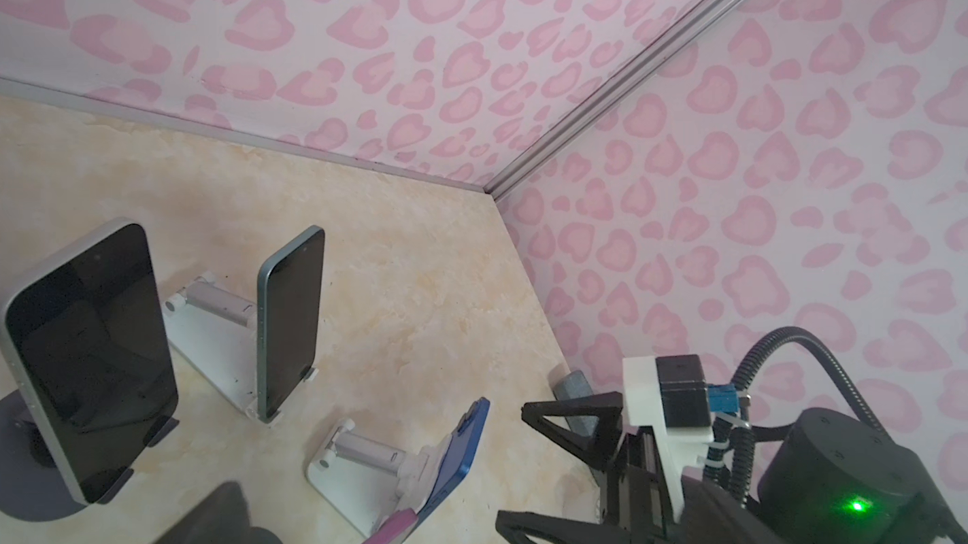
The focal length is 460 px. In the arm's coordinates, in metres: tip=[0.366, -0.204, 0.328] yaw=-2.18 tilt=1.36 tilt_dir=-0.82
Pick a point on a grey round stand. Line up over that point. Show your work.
Grey round stand: pixel (24, 487)
Going straight down, the gripper lands: below the image
Gap right in the image ≈ -0.064 m
Gap up in the image ≈ 0.070 m
Image right, in the arm's axes = (cos(yaw), sin(yaw)) = (cos(-2.18), sin(-2.18)) = (-0.572, -0.820)
Image up, in the arm's axes = (-sin(yaw), cos(yaw)) = (0.820, -0.572)
Move = gap right × image right + gap up × image up = -0.064 × (-0.572, -0.820) + 0.070 × (0.820, -0.572) = (0.094, 0.012) m
Goal = tip + move = (0.366, -0.204) + (0.094, 0.012) = (0.460, -0.192) m
Length of the move = √(0.094² + 0.012²) = 0.095 m
Lined up before moving (within 0.02 m)? 0.095 ≥ 0.02, so no
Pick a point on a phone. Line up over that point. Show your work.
Phone: pixel (74, 317)
Going straight down, the gripper lands: below the image
Gap right in the image ≈ -0.085 m
Gap up in the image ≈ 0.094 m
Image right, in the arm's axes = (cos(yaw), sin(yaw)) = (cos(-2.18), sin(-2.18)) = (-0.572, -0.820)
Image up, in the arm's axes = (-sin(yaw), cos(yaw)) = (0.820, -0.572)
Move = gap right × image right + gap up × image up = -0.085 × (-0.572, -0.820) + 0.094 × (0.820, -0.572) = (0.126, 0.016) m
Goal = tip + move = (0.366, -0.204) + (0.126, 0.016) = (0.492, -0.188) m
Length of the move = √(0.126² + 0.016²) = 0.127 m
Lined up before moving (within 0.02 m)? 0.127 ≥ 0.02, so no
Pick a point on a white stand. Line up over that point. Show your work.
White stand: pixel (373, 479)
Going straight down, the gripper lands: below the image
Gap right in the image ≈ 0.177 m
Gap up in the image ≈ 0.137 m
Image right, in the arm's axes = (cos(yaw), sin(yaw)) = (cos(-2.18), sin(-2.18)) = (-0.572, -0.820)
Image up, in the arm's axes = (-sin(yaw), cos(yaw)) = (0.820, -0.572)
Move = gap right × image right + gap up × image up = 0.177 × (-0.572, -0.820) + 0.137 × (0.820, -0.572) = (0.011, -0.224) m
Goal = tip + move = (0.366, -0.204) + (0.011, -0.224) = (0.377, -0.428) m
Length of the move = √(0.011² + (-0.224)²) = 0.224 m
Lined up before moving (within 0.02 m)? 0.224 ≥ 0.02, so no
